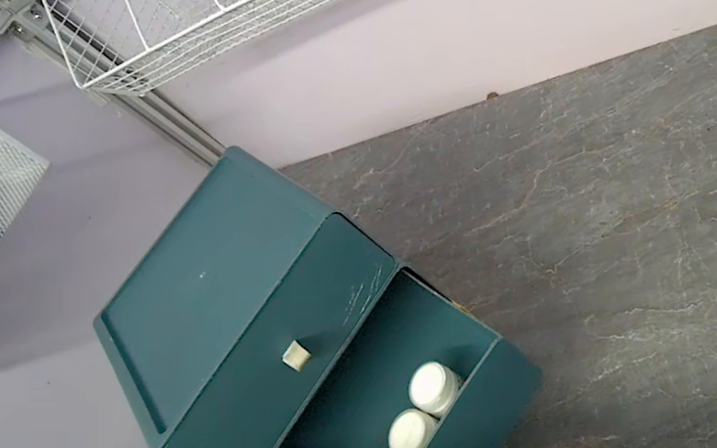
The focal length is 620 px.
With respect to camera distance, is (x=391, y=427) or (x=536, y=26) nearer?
(x=391, y=427)

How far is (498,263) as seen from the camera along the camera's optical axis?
0.622 m

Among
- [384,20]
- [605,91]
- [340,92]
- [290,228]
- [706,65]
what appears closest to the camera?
[290,228]

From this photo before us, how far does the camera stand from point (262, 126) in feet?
3.201

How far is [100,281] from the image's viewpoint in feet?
2.954

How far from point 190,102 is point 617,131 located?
630 mm

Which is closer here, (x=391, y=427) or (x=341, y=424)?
(x=391, y=427)

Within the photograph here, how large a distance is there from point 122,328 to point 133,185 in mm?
438

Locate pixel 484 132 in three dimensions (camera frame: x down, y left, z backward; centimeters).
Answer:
(-10.6, -15.7, -74.8)

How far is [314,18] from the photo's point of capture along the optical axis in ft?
2.583

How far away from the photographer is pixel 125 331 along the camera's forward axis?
55.5 centimetres

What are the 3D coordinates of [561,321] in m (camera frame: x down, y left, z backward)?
(0.083, -0.185, -0.535)

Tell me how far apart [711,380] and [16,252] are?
30.09 inches

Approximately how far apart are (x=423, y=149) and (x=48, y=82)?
469mm

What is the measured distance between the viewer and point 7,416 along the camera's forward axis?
0.795 m

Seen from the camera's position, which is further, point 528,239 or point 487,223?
point 487,223

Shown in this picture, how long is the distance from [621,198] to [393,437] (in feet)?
0.996

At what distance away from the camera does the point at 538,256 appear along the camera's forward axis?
592 mm

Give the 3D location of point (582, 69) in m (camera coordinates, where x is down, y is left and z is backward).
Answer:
(-0.171, -0.262, -0.686)

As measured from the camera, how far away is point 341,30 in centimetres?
78.6

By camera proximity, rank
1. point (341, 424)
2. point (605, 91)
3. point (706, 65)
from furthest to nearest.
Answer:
point (605, 91) → point (706, 65) → point (341, 424)

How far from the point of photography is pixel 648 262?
50.1cm

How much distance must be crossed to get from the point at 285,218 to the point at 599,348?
27.3 cm
